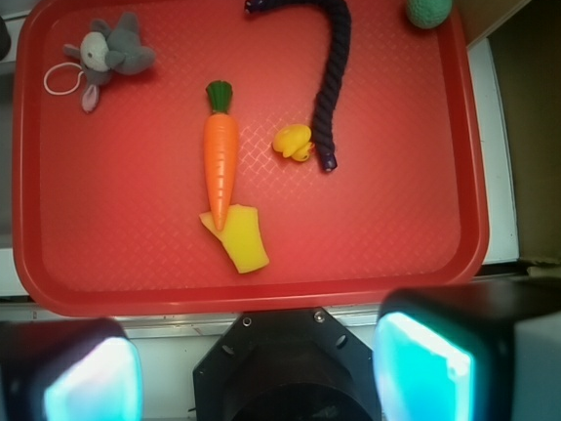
The distance separating the green crocheted ball @ 429,3 and the yellow sponge @ 238,236 is roughly 10.1 inches.
The distance separating the small yellow rubber duck @ 296,142 and the grey plush mouse @ 110,55 is roughly 6.4 inches.
The distance separating the spot at pixel 290,173 and the carrot @ 221,152 is roughly 2.5 inches.
The distance separating the spot at pixel 175,192 and the red tray @ 254,297 is roughly 4.3 inches.
